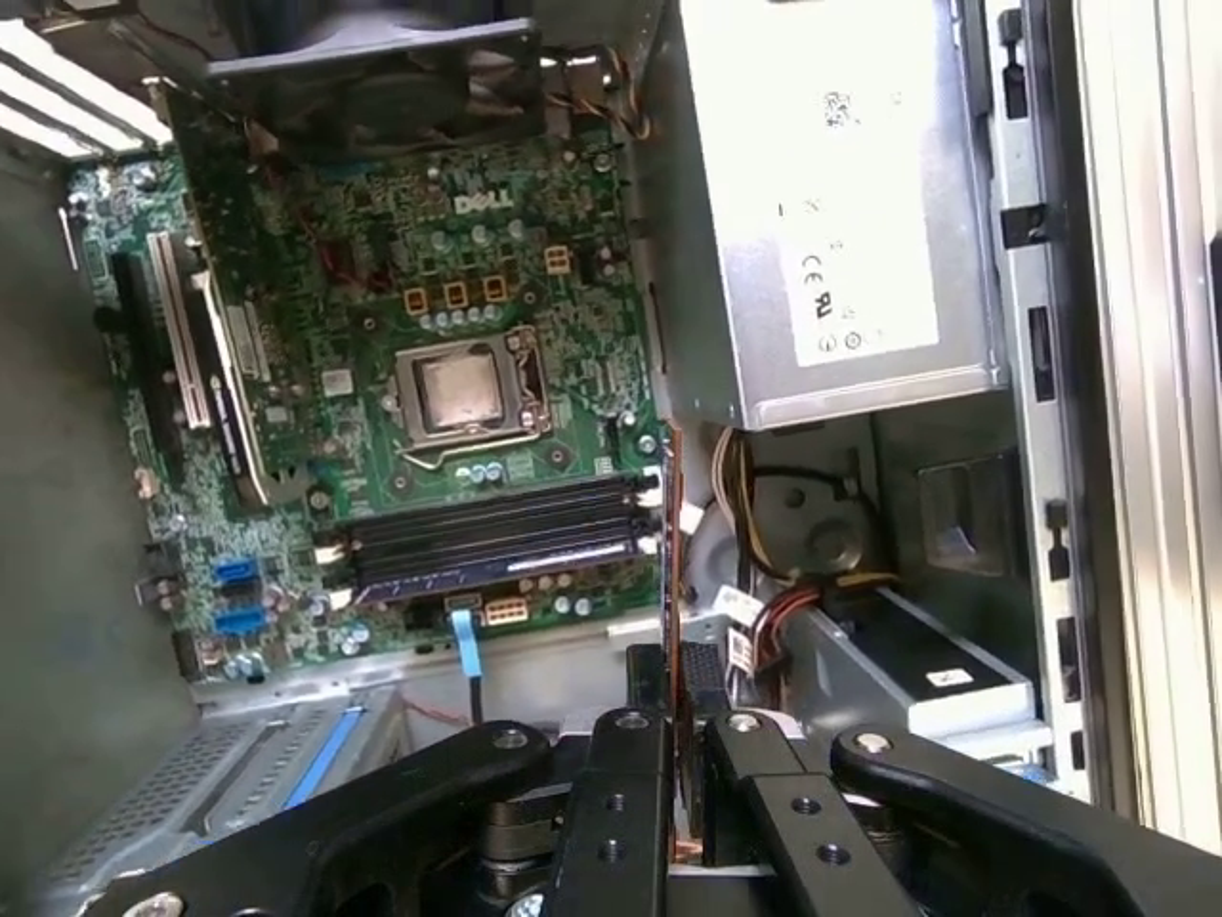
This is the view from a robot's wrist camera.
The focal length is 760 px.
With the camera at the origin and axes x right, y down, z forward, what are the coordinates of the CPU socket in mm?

[-66, -34, 350]

